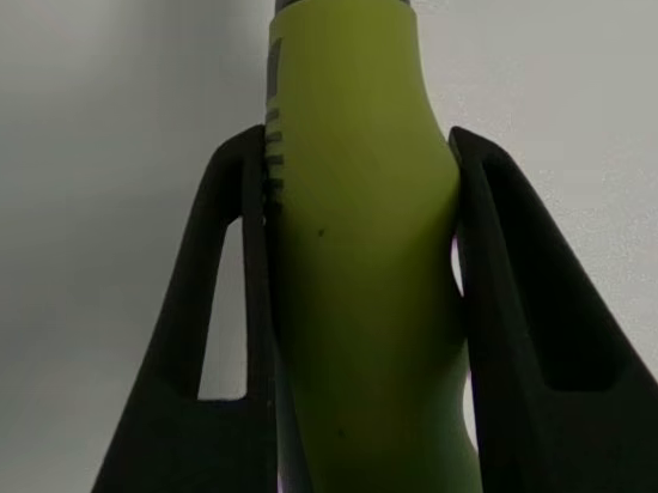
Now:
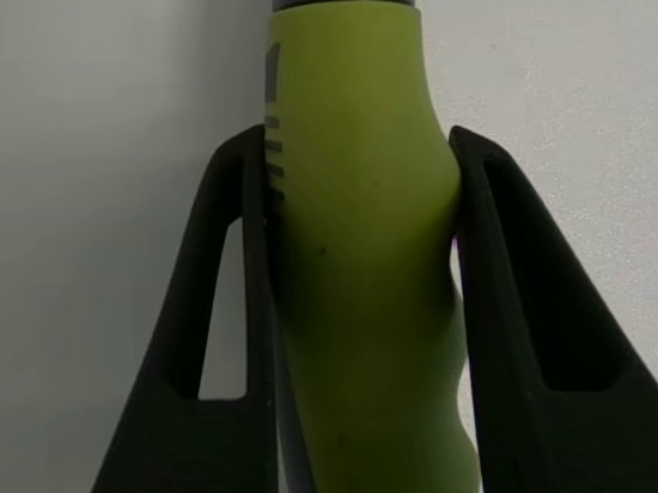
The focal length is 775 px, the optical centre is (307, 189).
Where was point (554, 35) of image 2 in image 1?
[541, 48]
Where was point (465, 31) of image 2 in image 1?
[471, 44]
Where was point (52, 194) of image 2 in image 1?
[142, 171]
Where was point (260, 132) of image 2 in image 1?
on the gripper
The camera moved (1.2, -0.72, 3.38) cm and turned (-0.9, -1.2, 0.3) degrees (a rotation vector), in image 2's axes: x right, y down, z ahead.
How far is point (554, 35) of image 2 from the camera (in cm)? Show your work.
In image 1: (541, 48)
Lens distortion: small
Corrected for the turn = (541, 48) rotated by (0.9, 1.2, -0.3) degrees = (559, 33)
Shift in x = 559 - 554 = 5 px, too small to triangulate
Depth: about 14.6 cm
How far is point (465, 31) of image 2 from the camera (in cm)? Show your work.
In image 1: (471, 44)
Lens distortion: small
Corrected for the turn = (471, 44) rotated by (0.9, 1.2, -0.3) degrees = (488, 30)
Shift in x = 488 - 465 = 23 px
Pixels from centre = 488 - 307 = 181 px
Depth = (focal length * move right - pixels from centre * move ahead) / shift = (775 * 1.2 - 181 * 3.38) / 23 = (930 - 611.78) / 23 = 318.22 / 23 = 13.8 cm
